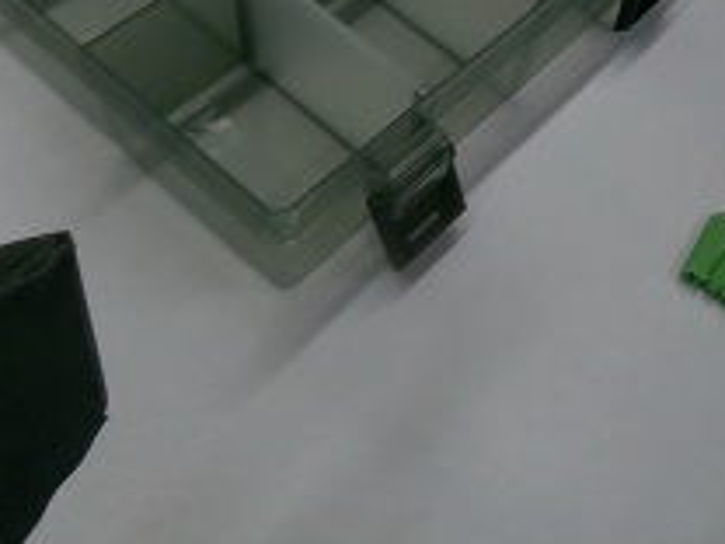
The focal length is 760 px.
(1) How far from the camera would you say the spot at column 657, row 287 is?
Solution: 206 mm
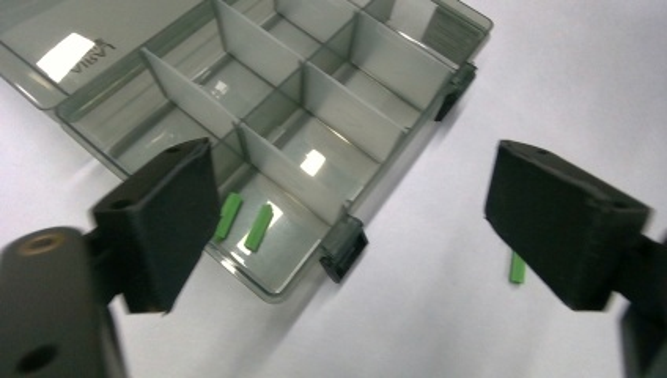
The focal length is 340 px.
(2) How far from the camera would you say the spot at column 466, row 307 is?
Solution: 178 mm
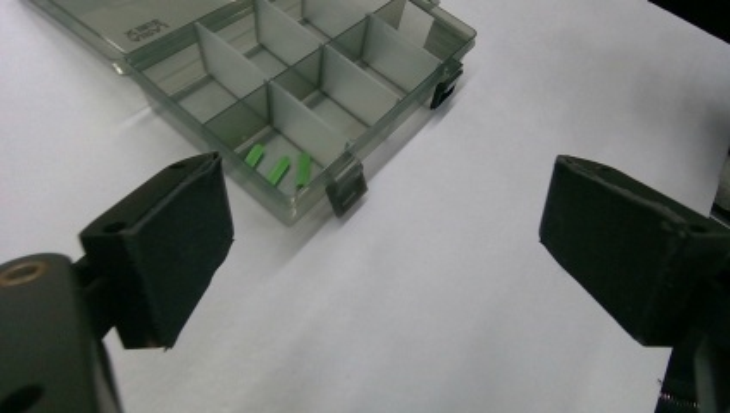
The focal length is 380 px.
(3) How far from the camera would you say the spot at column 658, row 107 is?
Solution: 340 mm
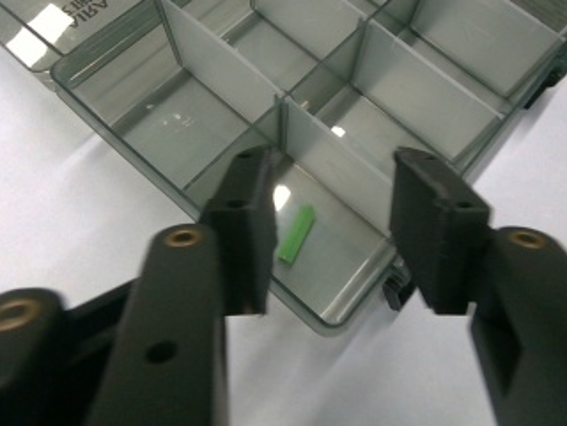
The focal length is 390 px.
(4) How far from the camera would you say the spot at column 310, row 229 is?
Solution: 162 mm
